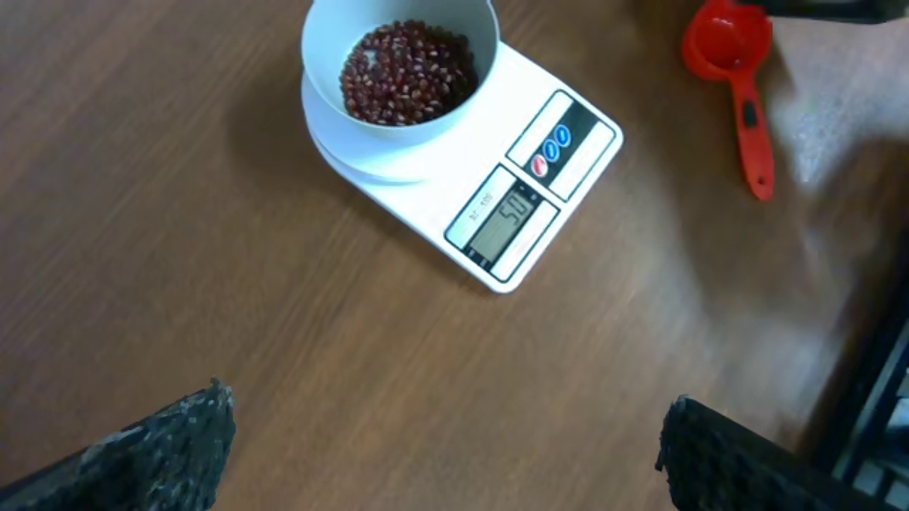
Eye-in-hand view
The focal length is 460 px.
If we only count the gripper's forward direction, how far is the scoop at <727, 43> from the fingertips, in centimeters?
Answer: Approximately 32.3 cm
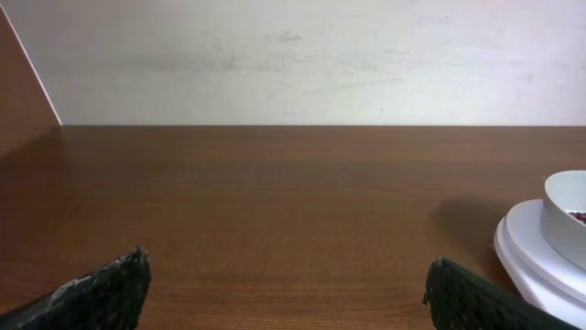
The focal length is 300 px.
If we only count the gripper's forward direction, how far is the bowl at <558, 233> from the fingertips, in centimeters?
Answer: Approximately 13.2 cm
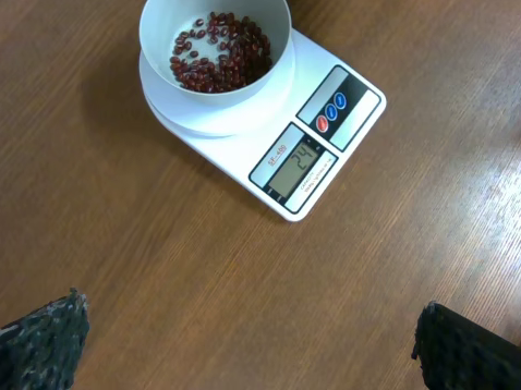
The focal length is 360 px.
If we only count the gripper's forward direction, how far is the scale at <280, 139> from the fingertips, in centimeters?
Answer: Approximately 24.3 cm
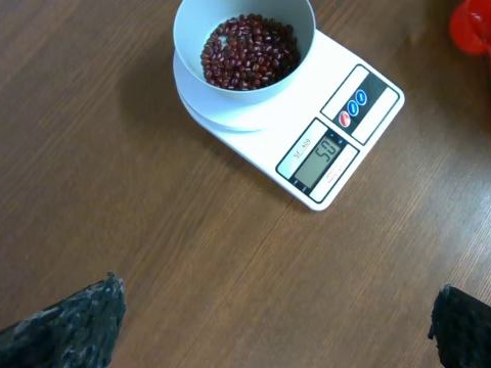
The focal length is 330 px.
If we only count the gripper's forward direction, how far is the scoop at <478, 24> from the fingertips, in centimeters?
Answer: Approximately 32.0 cm
